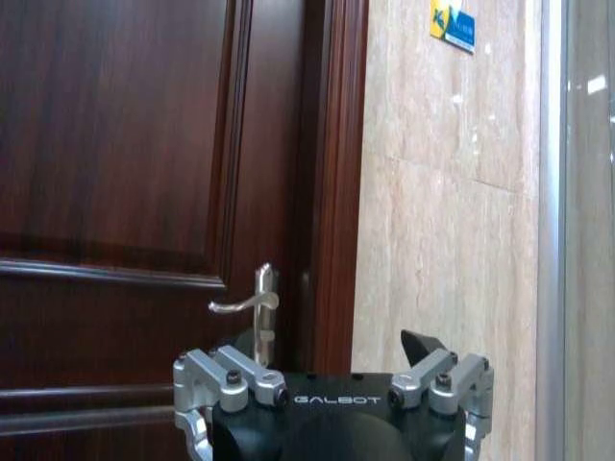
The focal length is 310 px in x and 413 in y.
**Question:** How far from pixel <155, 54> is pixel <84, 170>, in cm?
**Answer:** 18cm

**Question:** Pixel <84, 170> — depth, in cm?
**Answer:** 48cm

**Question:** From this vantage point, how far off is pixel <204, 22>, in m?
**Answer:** 0.56m

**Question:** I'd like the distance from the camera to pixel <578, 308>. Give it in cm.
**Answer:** 75cm

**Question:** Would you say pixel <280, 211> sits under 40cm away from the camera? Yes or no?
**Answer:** no

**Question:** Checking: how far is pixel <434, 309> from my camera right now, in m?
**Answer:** 0.59m

